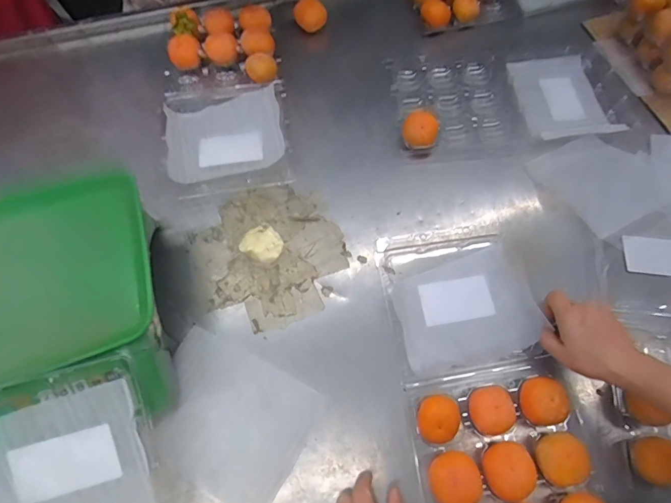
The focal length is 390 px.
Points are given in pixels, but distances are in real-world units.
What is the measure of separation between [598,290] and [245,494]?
526mm

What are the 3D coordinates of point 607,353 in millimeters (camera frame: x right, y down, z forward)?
(291, 109, 386)

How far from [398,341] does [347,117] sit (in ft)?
1.250

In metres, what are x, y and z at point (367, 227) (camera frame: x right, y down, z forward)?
(0.051, -0.036, 0.587)

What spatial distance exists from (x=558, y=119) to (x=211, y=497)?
2.449 feet

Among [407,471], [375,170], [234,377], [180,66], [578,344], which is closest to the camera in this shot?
[578,344]

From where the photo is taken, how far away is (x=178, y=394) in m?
0.501

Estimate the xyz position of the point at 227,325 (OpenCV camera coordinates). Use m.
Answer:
(-0.143, 0.099, 0.541)

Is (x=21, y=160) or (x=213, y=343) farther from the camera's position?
(x=21, y=160)

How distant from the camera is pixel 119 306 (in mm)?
454

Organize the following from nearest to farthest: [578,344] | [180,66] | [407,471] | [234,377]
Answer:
[578,344] → [407,471] → [234,377] → [180,66]

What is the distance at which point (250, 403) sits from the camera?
49.9 cm

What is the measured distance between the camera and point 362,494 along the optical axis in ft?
1.368

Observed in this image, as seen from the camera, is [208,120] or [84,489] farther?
[208,120]

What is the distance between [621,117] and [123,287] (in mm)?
785

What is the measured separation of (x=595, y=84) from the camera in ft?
2.143

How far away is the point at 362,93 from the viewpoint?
666 mm

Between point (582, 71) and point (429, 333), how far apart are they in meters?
0.565

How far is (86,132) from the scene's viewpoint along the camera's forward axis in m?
0.693

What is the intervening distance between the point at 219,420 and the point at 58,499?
6.54 inches

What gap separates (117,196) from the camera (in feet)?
1.682

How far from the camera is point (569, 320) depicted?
43.1 cm

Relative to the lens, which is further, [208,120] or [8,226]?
[208,120]
